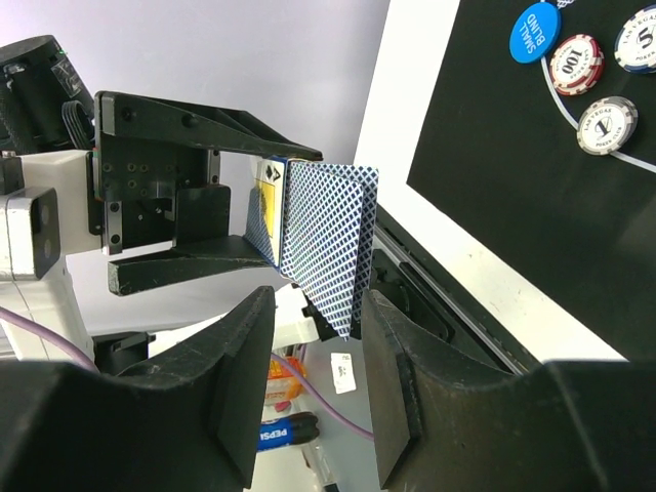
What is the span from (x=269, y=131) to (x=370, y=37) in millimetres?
471

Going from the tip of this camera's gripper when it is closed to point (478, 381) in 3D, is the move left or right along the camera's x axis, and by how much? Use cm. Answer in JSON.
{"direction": "right", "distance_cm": 2.6}

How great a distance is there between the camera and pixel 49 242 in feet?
0.690

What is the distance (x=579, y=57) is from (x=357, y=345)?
522 millimetres

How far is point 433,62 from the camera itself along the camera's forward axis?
50.0 cm

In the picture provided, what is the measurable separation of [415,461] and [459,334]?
0.429 m

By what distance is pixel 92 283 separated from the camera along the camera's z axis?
70.9cm

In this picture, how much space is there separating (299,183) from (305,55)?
50.7cm

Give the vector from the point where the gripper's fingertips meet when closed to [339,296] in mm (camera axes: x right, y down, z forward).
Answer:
(9, 4, 25)

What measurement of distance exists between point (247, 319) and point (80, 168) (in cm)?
18.1

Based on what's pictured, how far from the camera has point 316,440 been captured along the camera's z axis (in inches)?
35.24

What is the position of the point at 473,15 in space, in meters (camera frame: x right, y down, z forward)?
(0.161, -0.250, 0.437)

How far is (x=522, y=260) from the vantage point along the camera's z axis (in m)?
0.385

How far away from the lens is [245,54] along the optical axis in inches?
23.77

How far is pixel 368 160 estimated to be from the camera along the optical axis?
0.657 meters

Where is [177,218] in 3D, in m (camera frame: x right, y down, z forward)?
(-0.100, -0.017, 0.273)

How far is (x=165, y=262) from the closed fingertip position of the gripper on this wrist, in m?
0.142

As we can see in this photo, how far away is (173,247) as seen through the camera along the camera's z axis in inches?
10.64

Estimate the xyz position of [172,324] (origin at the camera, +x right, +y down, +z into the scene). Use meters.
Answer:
(-0.306, 0.159, 0.803)

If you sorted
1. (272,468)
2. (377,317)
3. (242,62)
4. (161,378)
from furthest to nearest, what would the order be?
(272,468), (242,62), (377,317), (161,378)

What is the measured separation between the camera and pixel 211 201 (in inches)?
11.44

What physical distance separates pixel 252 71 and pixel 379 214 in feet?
0.970

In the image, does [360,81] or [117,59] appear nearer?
[117,59]

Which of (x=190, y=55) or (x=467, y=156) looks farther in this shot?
(x=190, y=55)

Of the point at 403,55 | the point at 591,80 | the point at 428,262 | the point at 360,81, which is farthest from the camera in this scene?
the point at 360,81

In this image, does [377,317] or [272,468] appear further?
[272,468]

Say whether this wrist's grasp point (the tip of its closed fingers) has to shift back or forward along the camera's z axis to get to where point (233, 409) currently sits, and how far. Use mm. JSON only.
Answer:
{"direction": "back", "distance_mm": 69}
